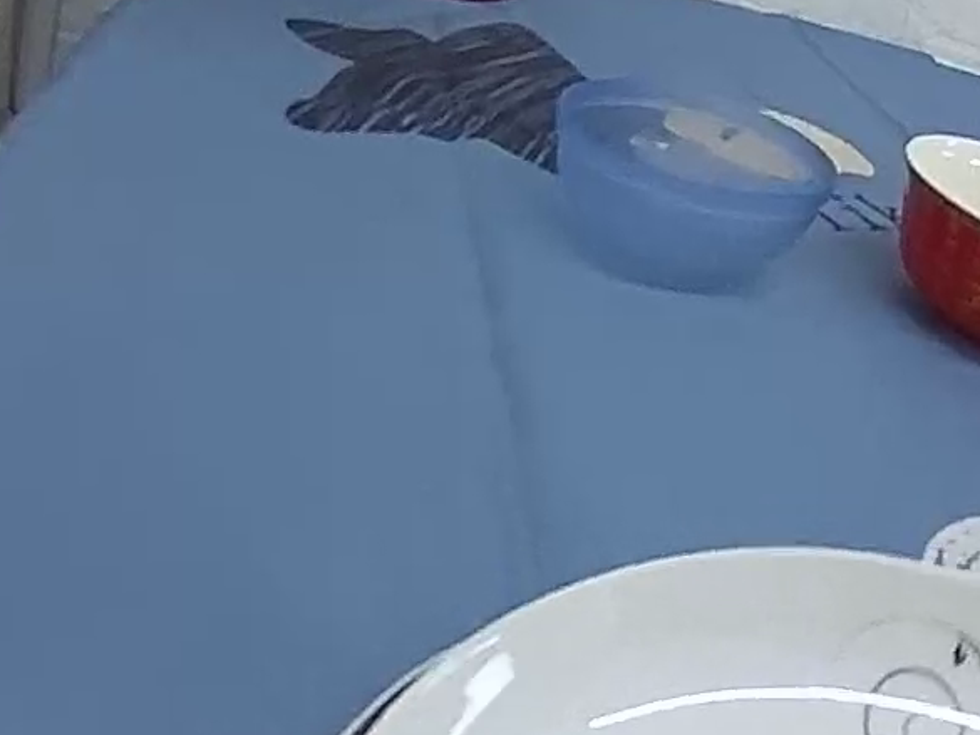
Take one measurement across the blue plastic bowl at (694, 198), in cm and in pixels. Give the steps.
Physical span ≈ 8.6 cm
Edges: (558, 161), (805, 226)
Span in pixels = √((805 - 558)² + (226 - 161)²) = 255 px
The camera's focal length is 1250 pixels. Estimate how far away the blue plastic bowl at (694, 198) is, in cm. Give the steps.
Distance = focal length × physical span / span in pixels = 1250 × 8.6 / 255 = 42.2 cm
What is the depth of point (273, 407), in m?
0.319
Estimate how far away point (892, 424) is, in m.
0.376
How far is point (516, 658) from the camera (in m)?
0.200
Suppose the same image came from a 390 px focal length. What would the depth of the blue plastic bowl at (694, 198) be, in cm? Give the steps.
Distance = focal length × physical span / span in pixels = 390 × 8.6 / 255 = 13.2 cm
